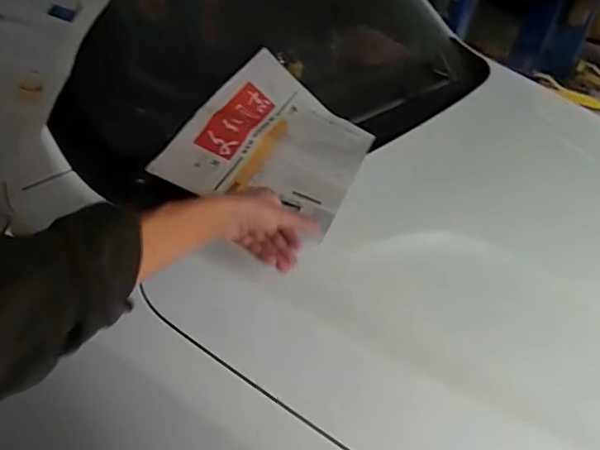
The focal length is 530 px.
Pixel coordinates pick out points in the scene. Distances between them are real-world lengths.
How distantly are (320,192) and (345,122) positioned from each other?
246 mm

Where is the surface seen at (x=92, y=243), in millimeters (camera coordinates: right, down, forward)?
(-181, 16, 461)

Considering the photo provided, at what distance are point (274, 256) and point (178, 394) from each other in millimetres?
191

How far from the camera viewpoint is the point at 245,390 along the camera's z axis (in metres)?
0.585

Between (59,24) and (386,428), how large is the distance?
2.080 ft

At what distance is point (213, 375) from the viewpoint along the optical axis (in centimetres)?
59.3

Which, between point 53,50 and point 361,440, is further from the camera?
point 53,50

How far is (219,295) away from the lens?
0.631 m

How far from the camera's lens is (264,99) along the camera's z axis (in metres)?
0.897

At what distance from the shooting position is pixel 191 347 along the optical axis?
0.608 metres

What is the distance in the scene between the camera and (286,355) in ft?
2.069

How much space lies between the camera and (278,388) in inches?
24.66

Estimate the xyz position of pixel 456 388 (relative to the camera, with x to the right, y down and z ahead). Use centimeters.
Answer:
(17.5, 18.3, 58.9)

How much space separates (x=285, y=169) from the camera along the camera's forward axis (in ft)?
2.665

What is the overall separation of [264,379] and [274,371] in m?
0.016

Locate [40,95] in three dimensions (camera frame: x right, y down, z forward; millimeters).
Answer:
(-314, -157, 638)

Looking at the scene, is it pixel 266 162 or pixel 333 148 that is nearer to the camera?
pixel 266 162

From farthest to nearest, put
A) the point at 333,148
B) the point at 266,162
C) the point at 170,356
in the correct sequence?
1. the point at 333,148
2. the point at 266,162
3. the point at 170,356

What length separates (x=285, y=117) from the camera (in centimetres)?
91.8

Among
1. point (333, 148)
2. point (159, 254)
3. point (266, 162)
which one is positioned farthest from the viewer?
point (333, 148)

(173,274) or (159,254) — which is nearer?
(159,254)

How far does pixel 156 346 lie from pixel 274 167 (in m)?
0.332

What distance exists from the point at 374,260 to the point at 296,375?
21.5 cm
